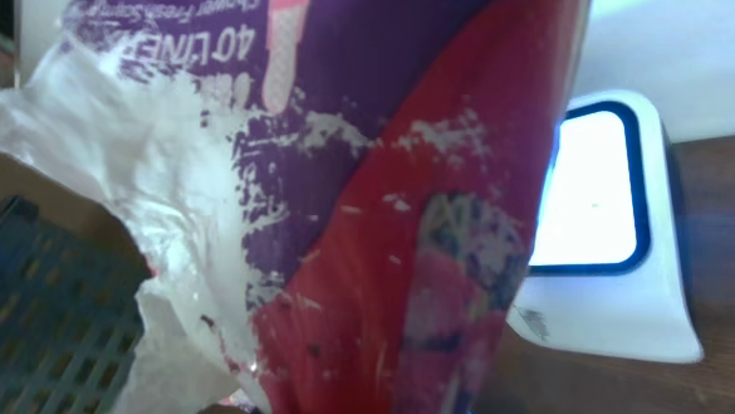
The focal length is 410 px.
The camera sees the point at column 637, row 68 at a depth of 22.7 centimetres.
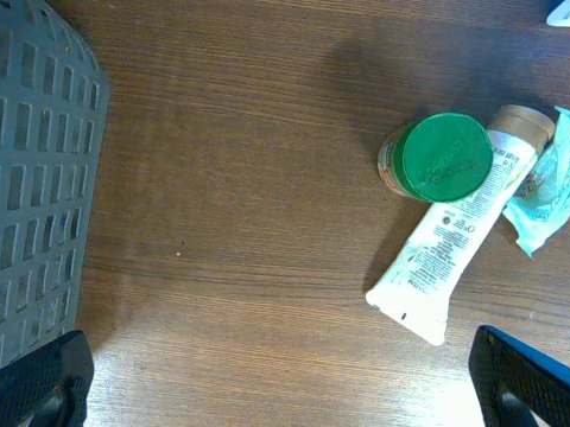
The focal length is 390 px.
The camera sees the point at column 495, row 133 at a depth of 32.0 centimetres.
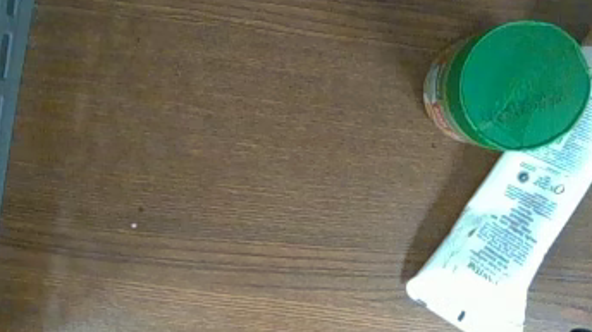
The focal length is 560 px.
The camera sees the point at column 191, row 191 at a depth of 36.9 centimetres.
